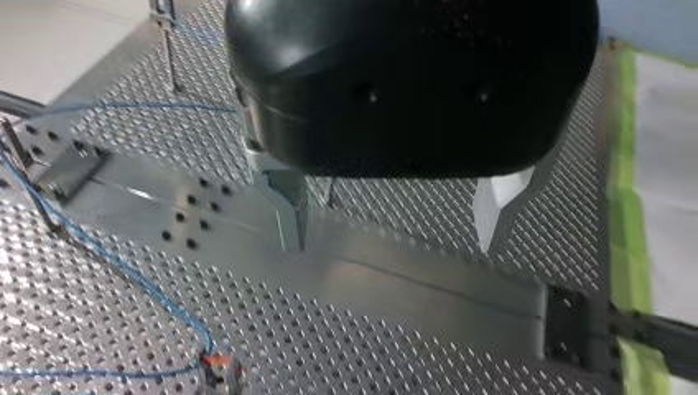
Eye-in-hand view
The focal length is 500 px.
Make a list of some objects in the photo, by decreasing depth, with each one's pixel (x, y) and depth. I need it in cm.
- blue wire: [211, 38]; 83.9 cm
- thin metal post: [168, 50]; 69.4 cm
- blue wire: [104, 106]; 68.8 cm
- long gray metal plate: [390, 293]; 57.5 cm
- green tape: [646, 372]; 54.9 cm

